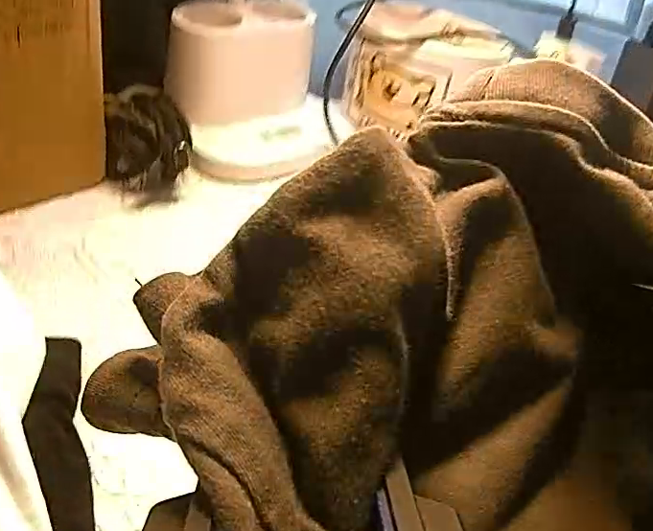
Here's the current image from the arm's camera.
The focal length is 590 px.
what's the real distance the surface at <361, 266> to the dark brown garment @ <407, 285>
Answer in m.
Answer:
0.009 metres
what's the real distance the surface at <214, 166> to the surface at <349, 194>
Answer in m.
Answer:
0.204 metres
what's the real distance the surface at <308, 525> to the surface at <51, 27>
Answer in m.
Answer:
0.216 metres
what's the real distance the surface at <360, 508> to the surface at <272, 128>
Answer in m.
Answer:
0.267 metres
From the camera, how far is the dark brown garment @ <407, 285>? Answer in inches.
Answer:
4.2 inches
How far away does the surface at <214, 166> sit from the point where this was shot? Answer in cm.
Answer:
29.9 centimetres
